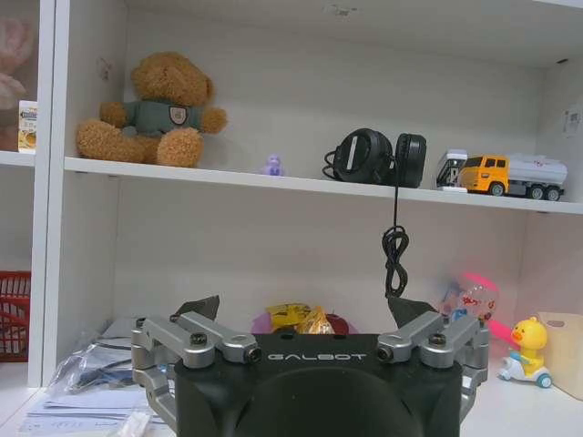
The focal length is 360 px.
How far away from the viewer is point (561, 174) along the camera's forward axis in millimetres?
720

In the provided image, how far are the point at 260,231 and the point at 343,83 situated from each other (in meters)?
0.376

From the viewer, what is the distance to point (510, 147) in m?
0.855

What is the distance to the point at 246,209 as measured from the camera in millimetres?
782

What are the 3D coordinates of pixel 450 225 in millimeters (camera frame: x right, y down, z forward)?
(389, 8, 845)

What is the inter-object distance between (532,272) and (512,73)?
0.477 m

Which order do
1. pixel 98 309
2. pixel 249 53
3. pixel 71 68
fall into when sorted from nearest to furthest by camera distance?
pixel 71 68
pixel 98 309
pixel 249 53

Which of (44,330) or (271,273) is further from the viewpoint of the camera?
(271,273)

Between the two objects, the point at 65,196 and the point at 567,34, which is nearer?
the point at 65,196

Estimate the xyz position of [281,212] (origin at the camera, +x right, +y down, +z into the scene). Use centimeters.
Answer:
(-1.3, -2.0, 79.2)

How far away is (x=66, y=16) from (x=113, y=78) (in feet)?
0.581

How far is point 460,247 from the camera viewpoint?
85.3cm

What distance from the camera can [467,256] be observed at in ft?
2.813

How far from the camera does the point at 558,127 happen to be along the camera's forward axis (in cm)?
80.0

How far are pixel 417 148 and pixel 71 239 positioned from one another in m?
0.578

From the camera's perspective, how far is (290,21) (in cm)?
71.3

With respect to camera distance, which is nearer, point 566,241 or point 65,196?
point 65,196

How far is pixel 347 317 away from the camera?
83.3 cm

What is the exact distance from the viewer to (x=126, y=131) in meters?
0.673

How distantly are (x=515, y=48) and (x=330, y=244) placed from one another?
57.7cm

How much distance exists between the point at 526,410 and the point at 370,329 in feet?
1.092

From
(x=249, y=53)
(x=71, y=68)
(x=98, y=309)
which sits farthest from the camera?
(x=249, y=53)

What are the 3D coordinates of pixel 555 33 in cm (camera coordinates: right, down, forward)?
(51.8, -36.5, 68.4)
